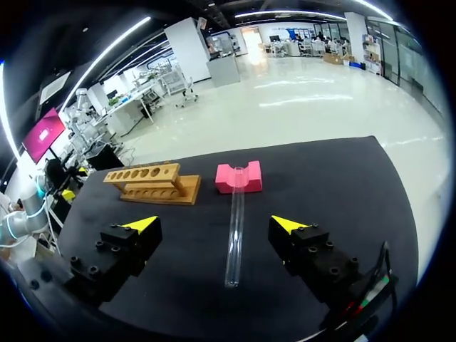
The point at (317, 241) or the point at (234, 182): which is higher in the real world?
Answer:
The point at (317, 241) is higher.
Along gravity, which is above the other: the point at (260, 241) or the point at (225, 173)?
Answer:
It's the point at (225, 173).
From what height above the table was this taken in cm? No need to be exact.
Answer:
The camera is at 23 cm.
